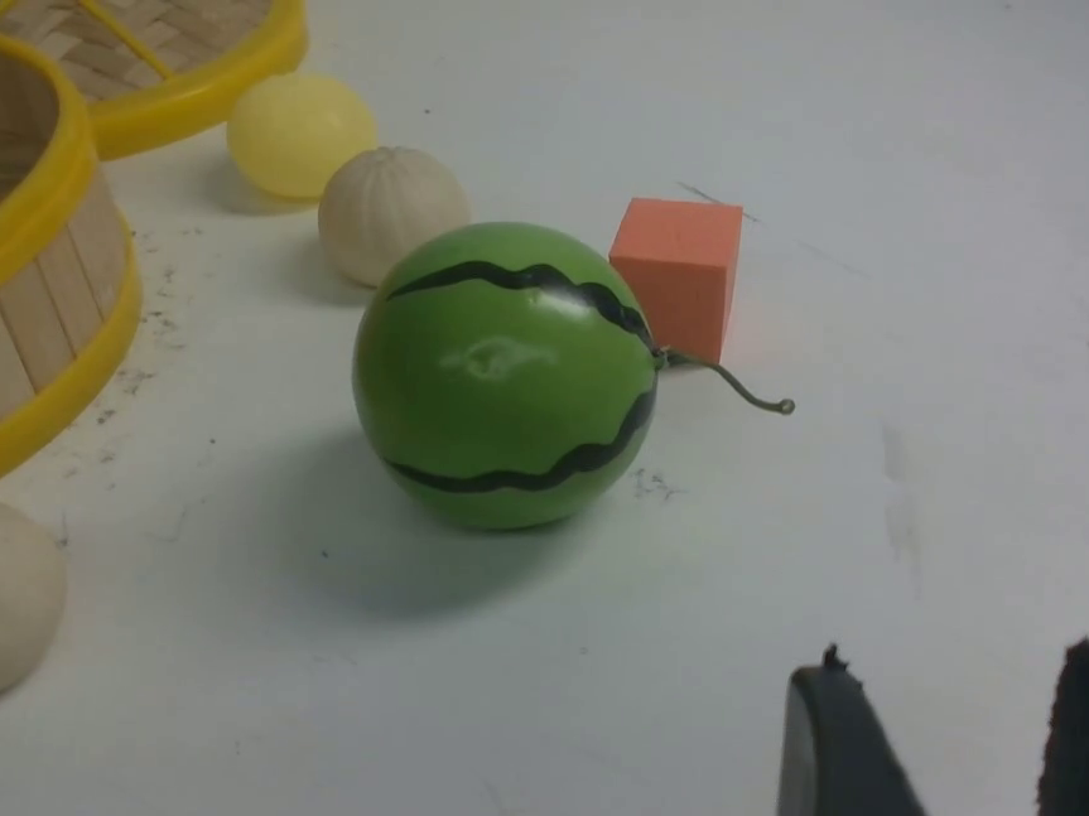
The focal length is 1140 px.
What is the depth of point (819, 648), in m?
0.263
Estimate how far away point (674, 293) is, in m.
0.322
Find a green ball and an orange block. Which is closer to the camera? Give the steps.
Green ball: pixel (505, 373), depth: about 24.8 cm
Orange block: pixel (673, 256), depth: about 31.7 cm
Comparison: 24.8 < 31.7
Closer to the camera: green ball
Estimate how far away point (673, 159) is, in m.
0.427
